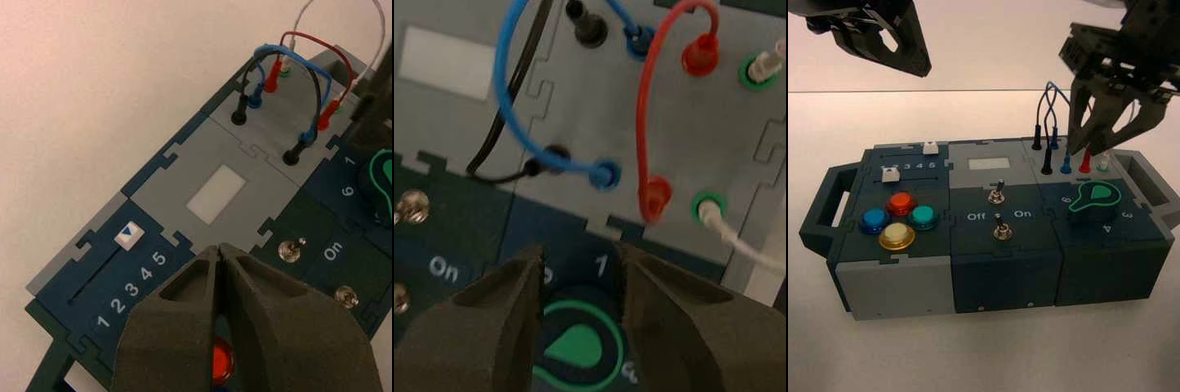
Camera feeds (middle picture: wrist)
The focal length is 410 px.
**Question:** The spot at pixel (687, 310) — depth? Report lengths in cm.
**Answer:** 8.7 centimetres.

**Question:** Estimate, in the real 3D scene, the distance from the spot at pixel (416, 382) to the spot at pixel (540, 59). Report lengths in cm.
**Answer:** I'd say 14.6 centimetres.

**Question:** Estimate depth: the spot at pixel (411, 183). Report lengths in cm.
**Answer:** 20.2 centimetres or so.

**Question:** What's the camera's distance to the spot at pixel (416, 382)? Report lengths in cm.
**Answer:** Roughly 6.7 centimetres.

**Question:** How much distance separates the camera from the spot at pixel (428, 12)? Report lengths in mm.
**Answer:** 186 millimetres or so.

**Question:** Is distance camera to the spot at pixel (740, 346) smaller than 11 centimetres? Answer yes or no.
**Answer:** yes

